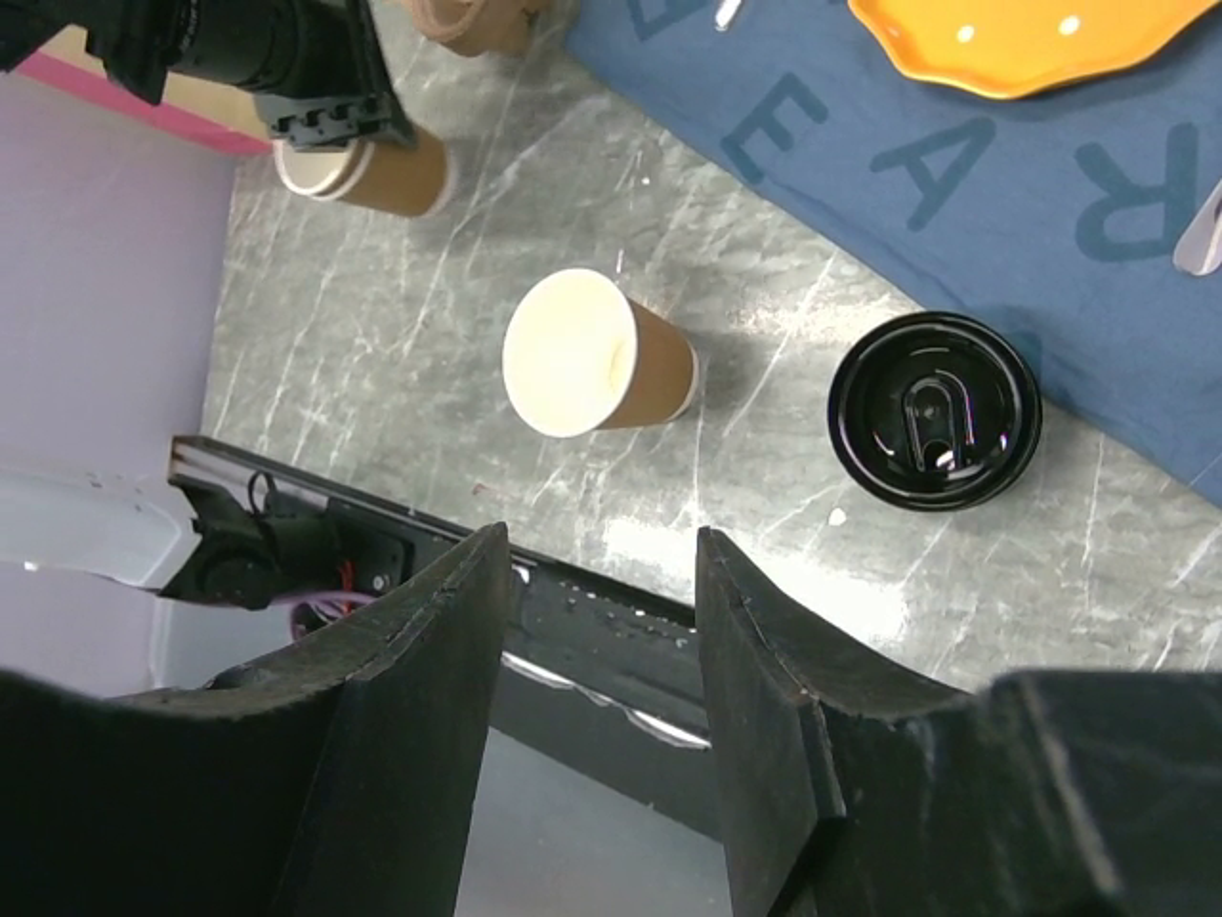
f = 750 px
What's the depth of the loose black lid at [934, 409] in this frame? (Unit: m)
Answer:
0.349 m
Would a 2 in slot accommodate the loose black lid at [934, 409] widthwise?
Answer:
no
